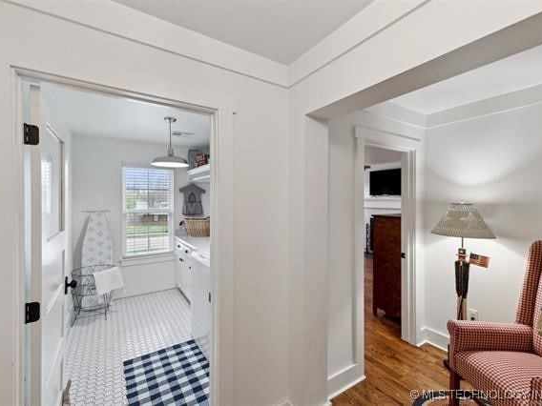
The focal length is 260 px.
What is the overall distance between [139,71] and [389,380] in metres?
2.84

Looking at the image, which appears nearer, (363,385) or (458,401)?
(458,401)

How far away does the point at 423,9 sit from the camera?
999mm

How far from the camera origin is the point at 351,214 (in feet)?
7.05

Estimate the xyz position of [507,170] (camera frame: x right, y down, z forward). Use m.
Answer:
(2.03, -0.28, 2.14)

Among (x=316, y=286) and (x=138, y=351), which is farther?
(x=138, y=351)

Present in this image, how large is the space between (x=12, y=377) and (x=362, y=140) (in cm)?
247

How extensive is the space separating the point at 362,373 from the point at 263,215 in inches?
66.2

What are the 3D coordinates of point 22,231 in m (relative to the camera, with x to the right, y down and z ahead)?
(-1.03, 0.12, 1.10)

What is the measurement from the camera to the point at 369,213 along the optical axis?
713 centimetres

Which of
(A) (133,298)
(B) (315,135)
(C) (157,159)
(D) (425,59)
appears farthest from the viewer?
(A) (133,298)

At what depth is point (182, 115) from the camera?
2.93 metres

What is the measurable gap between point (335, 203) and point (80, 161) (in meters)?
3.76

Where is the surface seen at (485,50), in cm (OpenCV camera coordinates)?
(78, -56, 91)

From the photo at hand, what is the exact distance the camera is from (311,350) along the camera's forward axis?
5.58 ft

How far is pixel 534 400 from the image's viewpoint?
46.5 inches

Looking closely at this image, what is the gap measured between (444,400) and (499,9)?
2428 mm

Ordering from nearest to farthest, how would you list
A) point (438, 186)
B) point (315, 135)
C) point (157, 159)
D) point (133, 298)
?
point (315, 135) → point (438, 186) → point (157, 159) → point (133, 298)

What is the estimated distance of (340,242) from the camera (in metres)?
2.08

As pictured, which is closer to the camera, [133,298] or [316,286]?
[316,286]

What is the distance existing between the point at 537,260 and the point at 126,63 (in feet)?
9.51

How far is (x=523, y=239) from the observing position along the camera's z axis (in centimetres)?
205

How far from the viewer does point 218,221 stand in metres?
1.51
